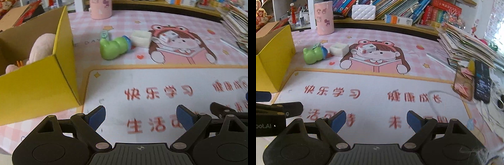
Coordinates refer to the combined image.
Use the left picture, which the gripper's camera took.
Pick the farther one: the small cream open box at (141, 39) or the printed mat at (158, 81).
the small cream open box

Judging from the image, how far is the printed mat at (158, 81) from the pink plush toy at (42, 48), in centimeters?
26.2 centimeters

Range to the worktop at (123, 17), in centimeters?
47.9 centimeters

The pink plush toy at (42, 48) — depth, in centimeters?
21.7 centimeters

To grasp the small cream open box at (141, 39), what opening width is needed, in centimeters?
5.5 centimeters

